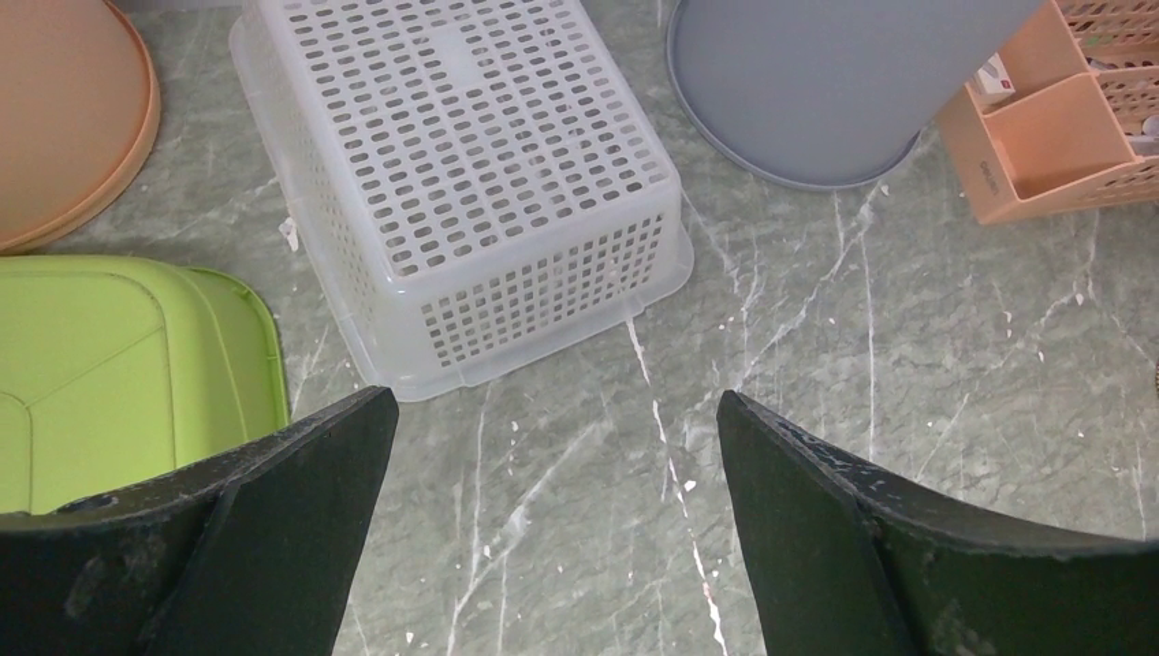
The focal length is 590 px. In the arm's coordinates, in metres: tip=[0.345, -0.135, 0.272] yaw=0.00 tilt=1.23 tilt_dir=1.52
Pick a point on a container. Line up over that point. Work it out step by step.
Container: pixel (142, 386)
Going straight down, the gripper lands at: (508, 486)
Offset right in the picture: about -0.196 m
Offset up in the picture: about 0.039 m
Picture right, in the arm's axes = (cos(yaw), sin(yaw)) = (cos(0.00), sin(0.00)) = (1.000, 0.000)
Picture up, in the arm's axes = (-sin(yaw), cos(yaw)) = (0.000, 1.000)
Move = offset right * picture right + offset up * picture up = -0.196 * (1.000, 0.000) + 0.039 * (0.000, 1.000) = (-0.196, 0.039) m
Goal = tip + move = (0.345, -0.135) + (-0.196, 0.039) = (0.149, -0.096) m
Distance to move = sqrt((-0.196)^2 + 0.039^2) = 0.200 m
Lined up before moving (within 0.02 m)? 0.200 >= 0.02, so no
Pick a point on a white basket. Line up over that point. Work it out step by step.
White basket: pixel (476, 171)
Going straight down, the gripper lands at: (508, 486)
Offset right in the picture: about -0.032 m
Offset up in the picture: about 0.170 m
Picture right, in the arm's axes = (cos(yaw), sin(yaw)) = (cos(0.00), sin(0.00)) = (1.000, 0.000)
Picture up, in the arm's axes = (-sin(yaw), cos(yaw)) = (0.000, 1.000)
Move = offset right * picture right + offset up * picture up = -0.032 * (1.000, 0.000) + 0.170 * (0.000, 1.000) = (-0.032, 0.170) m
Goal = tip + move = (0.345, -0.135) + (-0.032, 0.170) = (0.313, 0.035) m
Distance to move = sqrt((-0.032)^2 + 0.170^2) = 0.173 m
Lined up before moving (within 0.02 m)? 0.173 >= 0.02, so no
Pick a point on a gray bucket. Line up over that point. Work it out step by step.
Gray bucket: pixel (815, 81)
Going straight down, the gripper lands at: (508, 486)
Offset right in the picture: about 0.196 m
Offset up in the picture: about 0.273 m
Picture right, in the arm's axes = (cos(yaw), sin(yaw)) = (cos(0.00), sin(0.00)) = (1.000, 0.000)
Picture up, in the arm's axes = (-sin(yaw), cos(yaw)) = (0.000, 1.000)
Move = offset right * picture right + offset up * picture up = 0.196 * (1.000, 0.000) + 0.273 * (0.000, 1.000) = (0.196, 0.273) m
Goal = tip + move = (0.345, -0.135) + (0.196, 0.273) = (0.541, 0.138) m
Distance to move = sqrt(0.196^2 + 0.273^2) = 0.336 m
Lined up before moving (within 0.02 m)? 0.336 >= 0.02, so no
